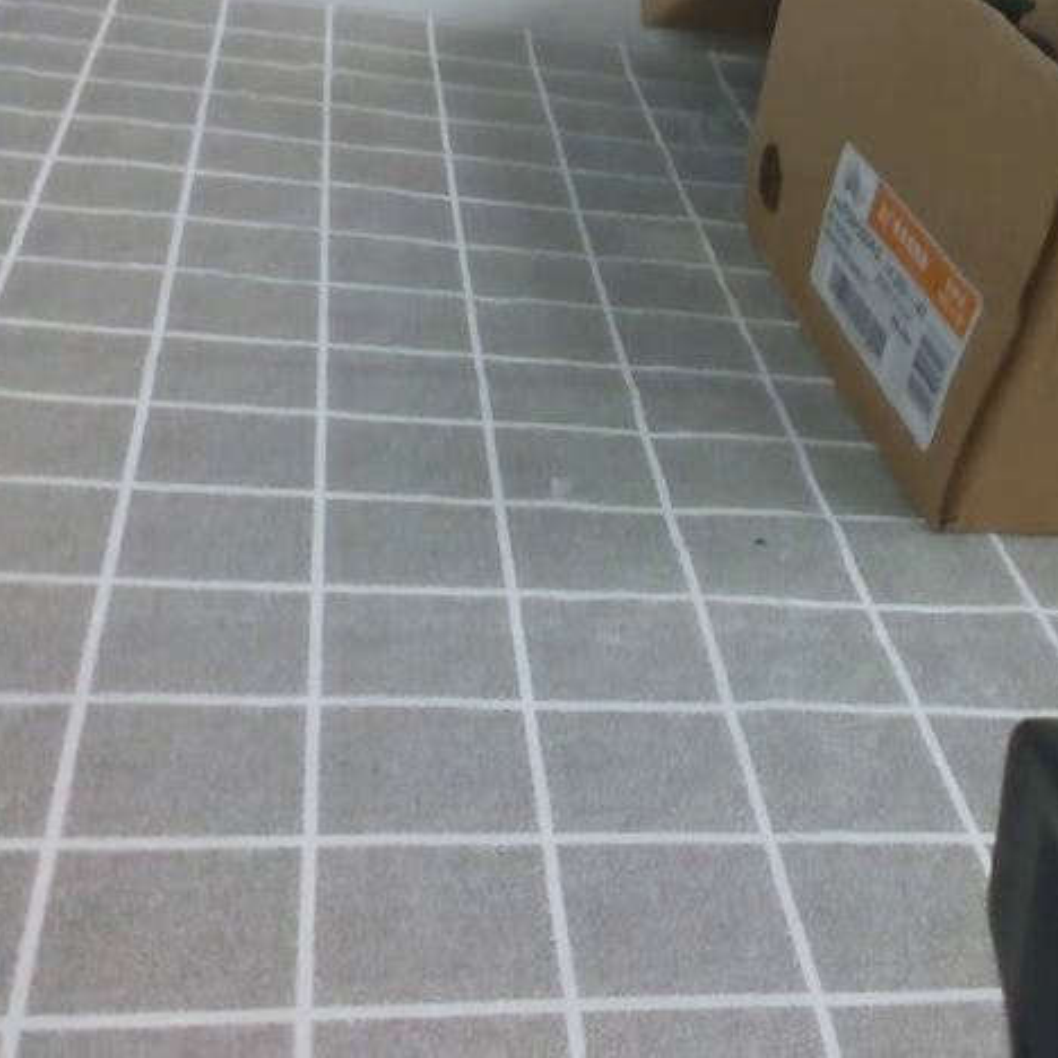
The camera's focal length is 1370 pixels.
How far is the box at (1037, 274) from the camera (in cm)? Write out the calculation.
Actual size ≈ 13.4 cm
Opposite edges: (1037, 50), (1037, 532)
Size in the image = 532 − 50 = 482 px
Distance = focal length × actual size ÷ size in the image = 1370 × 13.4 ÷ 482 = 38.1 cm
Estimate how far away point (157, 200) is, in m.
0.488
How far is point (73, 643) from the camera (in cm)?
31.1
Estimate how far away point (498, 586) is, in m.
0.351
